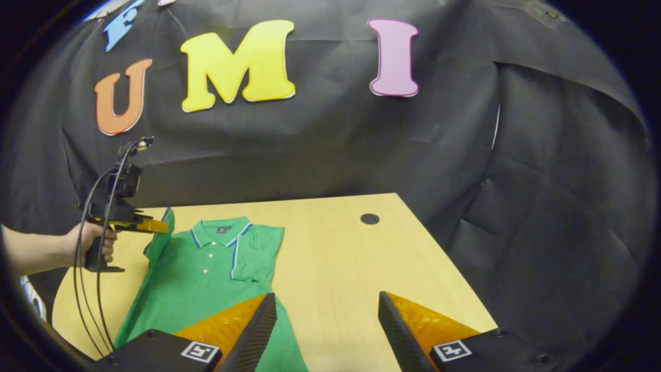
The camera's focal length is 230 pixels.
The depth of pixel (286, 149) minus the depth of pixel (293, 324) comes out to 341 mm.
The z-distance from the camera to the wooden table at (337, 250) is 493 mm.
Going straight from the green polo shirt at (207, 279) to pixel (245, 275) covers 88 mm.
In this photo, of pixel (186, 209) and pixel (245, 275), the more distant one is pixel (186, 209).
From the lens, the green polo shirt at (207, 279) is about 373 mm away.
